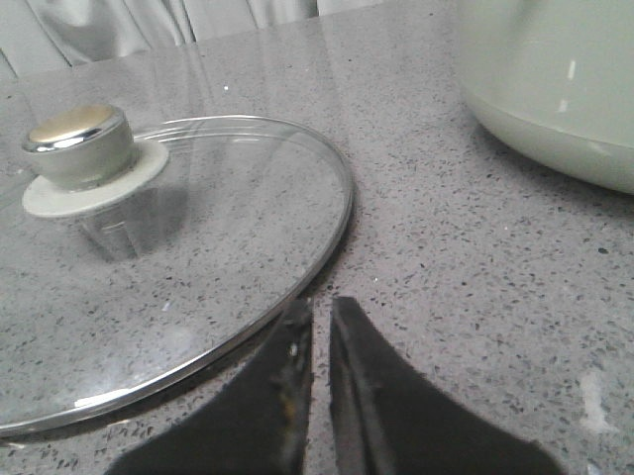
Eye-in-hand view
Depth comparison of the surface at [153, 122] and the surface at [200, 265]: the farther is the surface at [153, 122].
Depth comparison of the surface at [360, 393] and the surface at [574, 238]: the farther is the surface at [574, 238].
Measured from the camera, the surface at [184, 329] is 19.2cm away.
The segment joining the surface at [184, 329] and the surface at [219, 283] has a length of 2.6cm.
